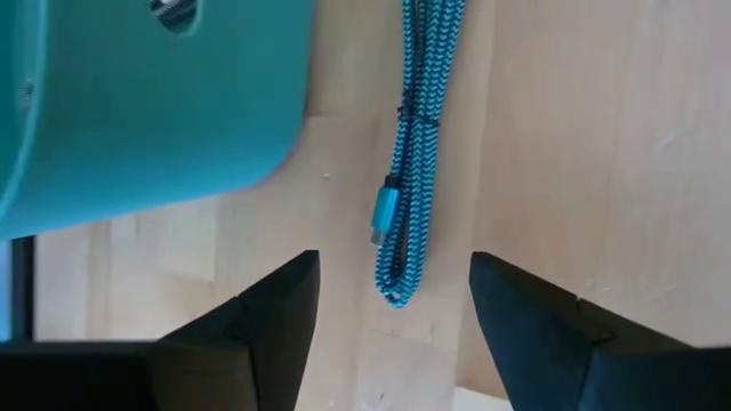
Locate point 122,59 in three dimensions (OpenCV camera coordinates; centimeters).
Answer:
(-6.5, -3.8, 9.9)

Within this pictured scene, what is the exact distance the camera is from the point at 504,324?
0.086 m

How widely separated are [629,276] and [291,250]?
14.5 cm

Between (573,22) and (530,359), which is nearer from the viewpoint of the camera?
(530,359)

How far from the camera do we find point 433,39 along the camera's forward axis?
14.8cm

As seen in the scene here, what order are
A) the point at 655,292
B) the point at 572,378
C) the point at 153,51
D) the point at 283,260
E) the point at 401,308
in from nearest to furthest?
the point at 572,378
the point at 153,51
the point at 655,292
the point at 401,308
the point at 283,260

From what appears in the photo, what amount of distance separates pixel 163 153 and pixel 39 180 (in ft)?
0.109

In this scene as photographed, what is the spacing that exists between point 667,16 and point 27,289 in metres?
0.426

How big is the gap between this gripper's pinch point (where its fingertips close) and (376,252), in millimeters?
63

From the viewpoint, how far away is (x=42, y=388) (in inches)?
1.33

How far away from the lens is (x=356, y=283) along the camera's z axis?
0.177m

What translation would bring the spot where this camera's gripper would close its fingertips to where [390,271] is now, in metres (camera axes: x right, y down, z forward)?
(0.001, 0.010, 0.050)

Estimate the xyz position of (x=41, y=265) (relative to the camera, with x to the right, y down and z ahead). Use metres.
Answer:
(-0.248, 0.048, 0.283)

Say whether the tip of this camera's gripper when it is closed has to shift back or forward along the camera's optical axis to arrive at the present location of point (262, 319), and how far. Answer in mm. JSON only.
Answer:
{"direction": "back", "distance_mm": 44}

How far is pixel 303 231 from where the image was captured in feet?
0.616

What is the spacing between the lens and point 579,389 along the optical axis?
6.2 centimetres

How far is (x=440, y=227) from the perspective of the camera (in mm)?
160

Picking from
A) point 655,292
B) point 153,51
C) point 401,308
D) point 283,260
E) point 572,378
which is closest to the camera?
point 572,378

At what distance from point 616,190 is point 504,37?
0.239ft

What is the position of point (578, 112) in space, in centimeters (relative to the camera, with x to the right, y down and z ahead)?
(8.1, -3.4, 13.9)

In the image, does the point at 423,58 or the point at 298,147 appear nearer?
the point at 423,58

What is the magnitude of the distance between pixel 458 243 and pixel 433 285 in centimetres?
2.2

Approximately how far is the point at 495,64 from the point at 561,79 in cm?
2.6

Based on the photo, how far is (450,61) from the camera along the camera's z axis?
0.489 ft

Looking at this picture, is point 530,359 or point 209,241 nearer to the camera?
point 530,359

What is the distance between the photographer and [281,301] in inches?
2.81

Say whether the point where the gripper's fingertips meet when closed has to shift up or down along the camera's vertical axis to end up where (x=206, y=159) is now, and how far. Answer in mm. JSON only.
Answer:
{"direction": "up", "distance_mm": 35}
